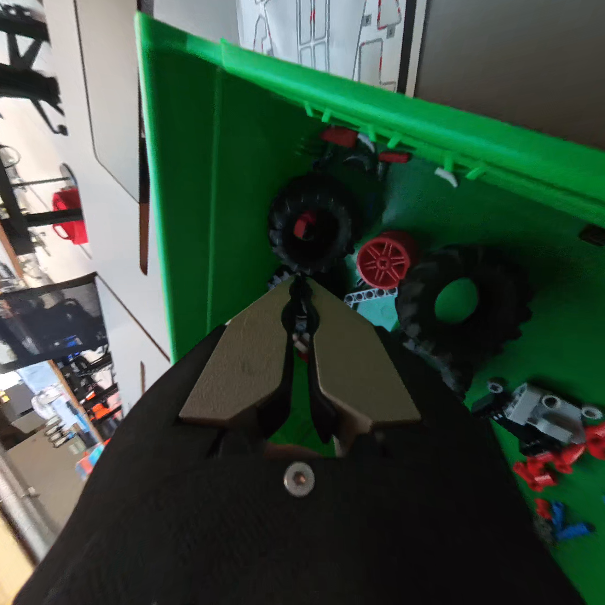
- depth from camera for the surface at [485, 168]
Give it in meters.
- approx. 0.06m
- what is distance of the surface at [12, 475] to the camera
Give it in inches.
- approx. 171in
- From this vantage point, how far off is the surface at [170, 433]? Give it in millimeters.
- approx. 61mm
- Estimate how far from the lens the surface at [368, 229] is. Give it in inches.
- approx. 6in
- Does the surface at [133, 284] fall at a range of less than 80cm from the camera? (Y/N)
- Y
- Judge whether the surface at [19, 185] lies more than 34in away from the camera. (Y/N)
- Y
